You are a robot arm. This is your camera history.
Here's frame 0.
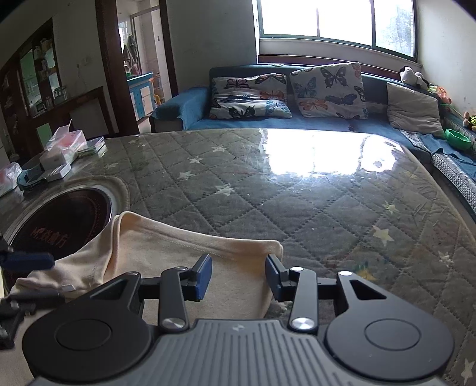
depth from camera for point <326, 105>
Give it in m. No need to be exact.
~1.48m.
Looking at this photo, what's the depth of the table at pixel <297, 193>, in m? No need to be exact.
~0.26m.
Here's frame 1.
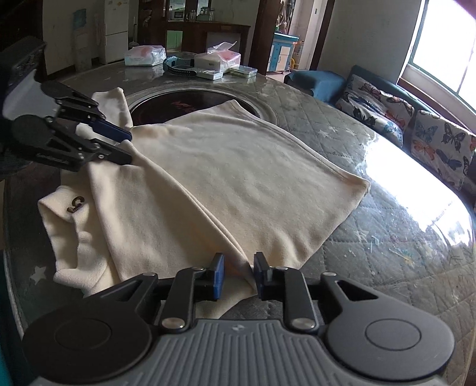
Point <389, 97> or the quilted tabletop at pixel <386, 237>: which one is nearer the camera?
The quilted tabletop at pixel <386, 237>.
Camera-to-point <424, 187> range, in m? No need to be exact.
~0.32m.
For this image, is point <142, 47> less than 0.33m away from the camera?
No.
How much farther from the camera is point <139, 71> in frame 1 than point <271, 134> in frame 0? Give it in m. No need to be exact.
0.12m.
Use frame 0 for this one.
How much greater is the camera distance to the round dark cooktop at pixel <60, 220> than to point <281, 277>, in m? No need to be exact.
~0.17m.
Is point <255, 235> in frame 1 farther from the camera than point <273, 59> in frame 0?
No.
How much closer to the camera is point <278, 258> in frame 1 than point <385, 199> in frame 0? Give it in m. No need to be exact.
0.06m.
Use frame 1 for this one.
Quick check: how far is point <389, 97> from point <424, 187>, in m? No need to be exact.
~1.52m.
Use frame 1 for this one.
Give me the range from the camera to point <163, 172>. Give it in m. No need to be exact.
~0.22m.
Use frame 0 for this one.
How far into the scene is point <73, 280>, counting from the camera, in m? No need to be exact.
~0.16m.
